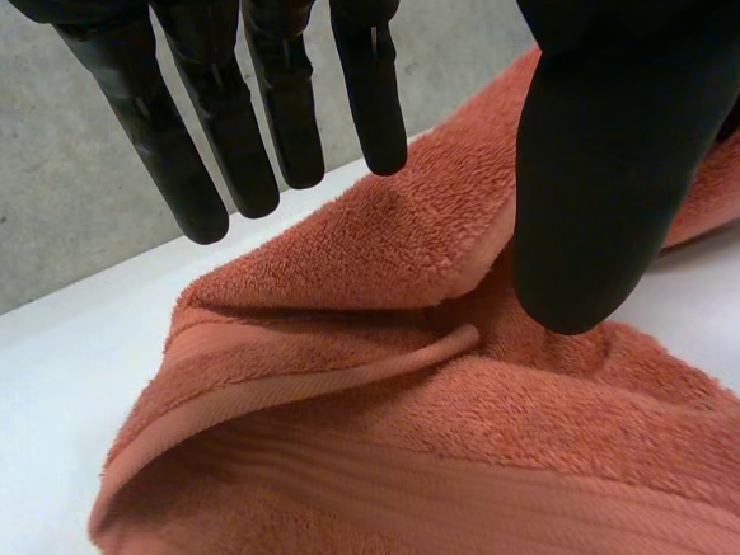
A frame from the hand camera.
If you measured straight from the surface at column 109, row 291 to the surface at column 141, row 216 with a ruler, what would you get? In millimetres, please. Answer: Roughly 156 mm.
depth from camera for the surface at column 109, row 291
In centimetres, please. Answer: Roughly 52.3 cm.
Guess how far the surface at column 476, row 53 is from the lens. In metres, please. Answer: Roughly 0.899 m.
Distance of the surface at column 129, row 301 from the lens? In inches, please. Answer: Roughly 18.4 in.
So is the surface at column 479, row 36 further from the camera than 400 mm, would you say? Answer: Yep.
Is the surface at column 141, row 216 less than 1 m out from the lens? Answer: Yep.
